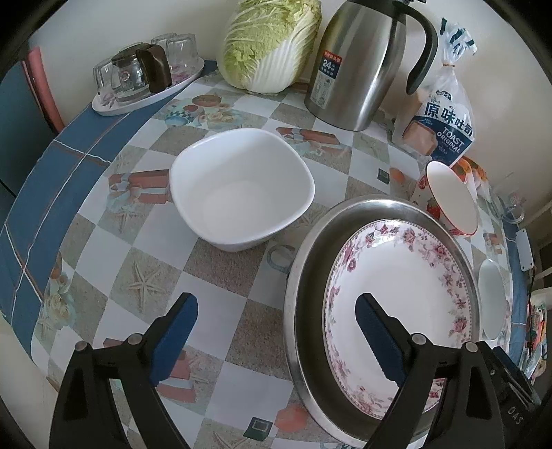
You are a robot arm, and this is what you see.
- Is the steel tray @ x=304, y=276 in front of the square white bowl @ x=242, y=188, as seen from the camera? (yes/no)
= yes
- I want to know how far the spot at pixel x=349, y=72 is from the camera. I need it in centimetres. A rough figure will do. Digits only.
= 21
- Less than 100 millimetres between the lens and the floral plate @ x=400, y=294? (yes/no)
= no
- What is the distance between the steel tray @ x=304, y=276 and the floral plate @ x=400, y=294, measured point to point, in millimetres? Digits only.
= 109
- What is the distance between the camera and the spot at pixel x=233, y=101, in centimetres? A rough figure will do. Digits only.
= 29
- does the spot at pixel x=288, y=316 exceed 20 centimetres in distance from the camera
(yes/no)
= no
